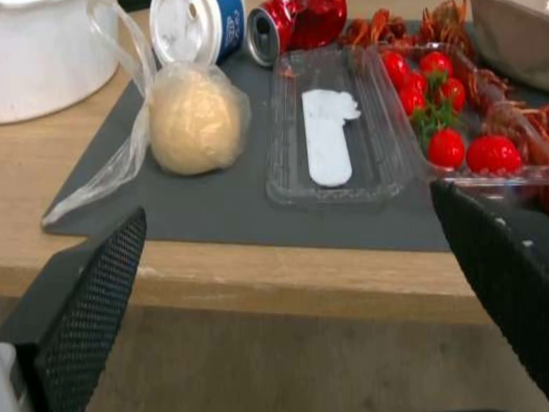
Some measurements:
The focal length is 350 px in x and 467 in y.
In reality, the pale dough-like ball at pixel [194, 113] is 7 cm wide.
The direct distance between the crushed red can at pixel [303, 18] and the beige bowl at pixel [534, 21] works out to 24 cm.
The distance from the camera to the beige bowl at pixel [534, 21] is 35 cm.
The depth of the pale dough-like ball at pixel [194, 113] is 27 cm.
